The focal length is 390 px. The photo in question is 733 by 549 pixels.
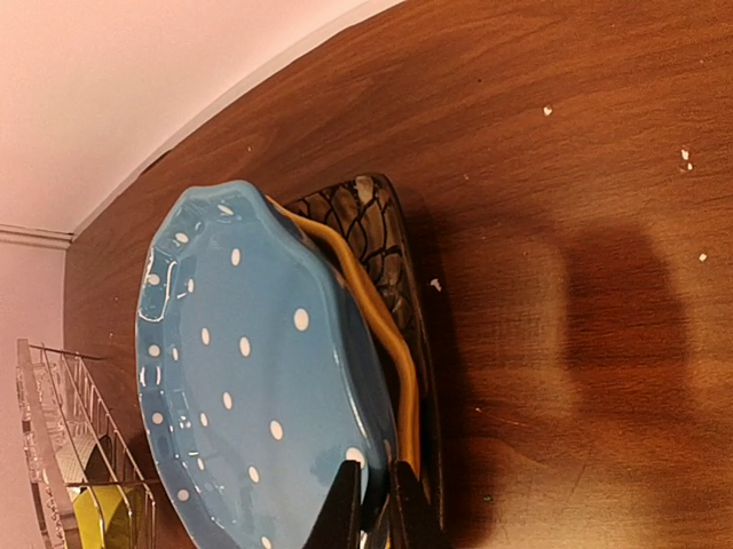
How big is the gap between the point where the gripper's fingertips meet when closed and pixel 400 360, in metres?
0.038

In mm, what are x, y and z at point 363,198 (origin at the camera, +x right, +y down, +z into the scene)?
(-3, -29, 151)

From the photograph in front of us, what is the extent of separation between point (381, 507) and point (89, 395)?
17.62 inches

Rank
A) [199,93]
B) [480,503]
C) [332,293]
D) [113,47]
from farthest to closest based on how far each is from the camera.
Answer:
1. [199,93]
2. [113,47]
3. [480,503]
4. [332,293]

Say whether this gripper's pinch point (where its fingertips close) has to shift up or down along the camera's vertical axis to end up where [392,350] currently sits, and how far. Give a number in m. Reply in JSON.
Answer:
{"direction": "up", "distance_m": 0.030}

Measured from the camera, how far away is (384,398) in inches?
3.85

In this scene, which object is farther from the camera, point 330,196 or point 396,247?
point 330,196

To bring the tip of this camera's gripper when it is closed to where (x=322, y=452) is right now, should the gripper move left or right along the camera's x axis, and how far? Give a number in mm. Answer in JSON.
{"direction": "left", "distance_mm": 18}

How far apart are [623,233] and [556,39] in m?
0.090

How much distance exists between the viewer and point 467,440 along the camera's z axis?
14.5cm

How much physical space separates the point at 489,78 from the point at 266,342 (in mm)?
146

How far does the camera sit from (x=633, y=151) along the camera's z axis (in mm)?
117

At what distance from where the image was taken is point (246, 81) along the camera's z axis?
0.876ft

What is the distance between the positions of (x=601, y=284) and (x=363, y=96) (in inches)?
5.86

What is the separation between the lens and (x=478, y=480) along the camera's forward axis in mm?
139

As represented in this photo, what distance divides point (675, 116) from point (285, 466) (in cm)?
20.2

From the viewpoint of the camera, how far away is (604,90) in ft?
0.407

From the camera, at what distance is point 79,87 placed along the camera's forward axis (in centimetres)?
24.9

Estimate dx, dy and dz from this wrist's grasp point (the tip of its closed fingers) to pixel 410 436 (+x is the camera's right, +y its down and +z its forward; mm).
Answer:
(10, -4, 19)

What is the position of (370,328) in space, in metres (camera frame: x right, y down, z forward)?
(0.000, 0.017, 0.118)

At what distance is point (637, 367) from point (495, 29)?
0.517 ft

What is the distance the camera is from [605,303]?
0.121 meters

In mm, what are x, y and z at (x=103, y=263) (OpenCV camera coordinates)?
(-352, -11, 428)

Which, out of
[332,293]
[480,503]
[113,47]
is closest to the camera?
[332,293]

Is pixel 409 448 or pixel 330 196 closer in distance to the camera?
pixel 409 448

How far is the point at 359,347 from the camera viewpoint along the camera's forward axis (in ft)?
0.327

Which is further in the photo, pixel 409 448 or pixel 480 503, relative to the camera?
pixel 480 503
